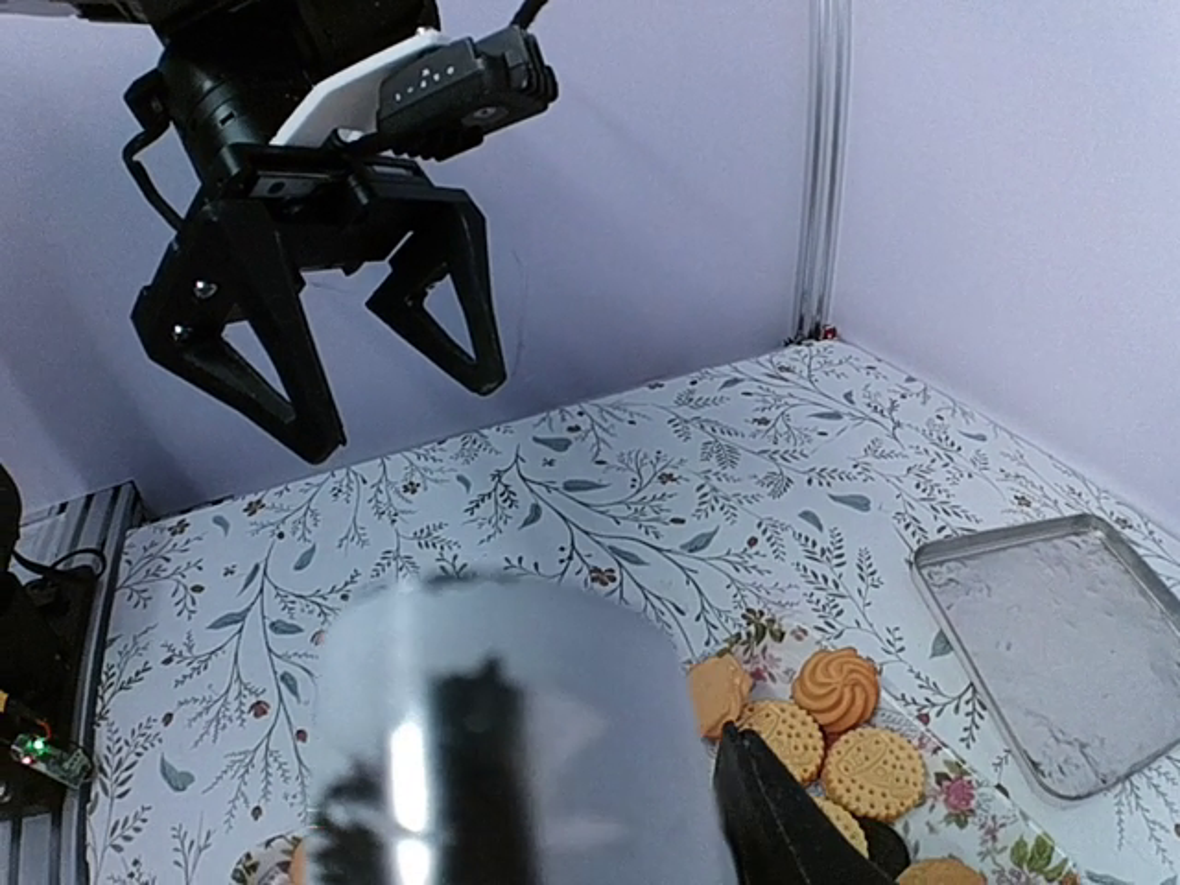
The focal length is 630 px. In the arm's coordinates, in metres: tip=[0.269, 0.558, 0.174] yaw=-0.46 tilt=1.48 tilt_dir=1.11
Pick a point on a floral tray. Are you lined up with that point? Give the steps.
Floral tray: pixel (968, 821)
Going straight down, the gripper lands: below the image
Error right in the image ≈ 0.155 m
Error up in the image ≈ 0.037 m
Image right, in the arm's axes = (cos(yaw), sin(yaw)) = (cos(-0.46), sin(-0.46)) = (0.896, -0.444)
Image up, in the arm's axes = (-sin(yaw), cos(yaw)) = (0.444, 0.896)
Move = error right × image right + error up × image up = 0.155 × (0.896, -0.444) + 0.037 × (0.444, 0.896) = (0.155, -0.036) m
Target = tip + move = (0.269, 0.558) + (0.155, -0.036) = (0.424, 0.522) m
Length of the move = √(0.155² + (-0.036)²) = 0.159 m
Lined up (within 0.02 m)? 0.159 ≥ 0.02, so no
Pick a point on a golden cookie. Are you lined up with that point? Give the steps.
Golden cookie: pixel (874, 773)
Going straight down, the gripper lands: below the image
Error right in the image ≈ 0.113 m
Error up in the image ≈ 0.065 m
Image right, in the arm's axes = (cos(yaw), sin(yaw)) = (cos(-0.46), sin(-0.46)) = (0.896, -0.444)
Image up, in the arm's axes = (-sin(yaw), cos(yaw)) = (0.444, 0.896)
Move = error right × image right + error up × image up = 0.113 × (0.896, -0.444) + 0.065 × (0.444, 0.896) = (0.130, 0.008) m
Target = tip + move = (0.269, 0.558) + (0.130, 0.008) = (0.399, 0.566) m
Length of the move = √(0.130² + 0.008²) = 0.130 m
Lined up (within 0.02 m)? 0.130 ≥ 0.02, so no
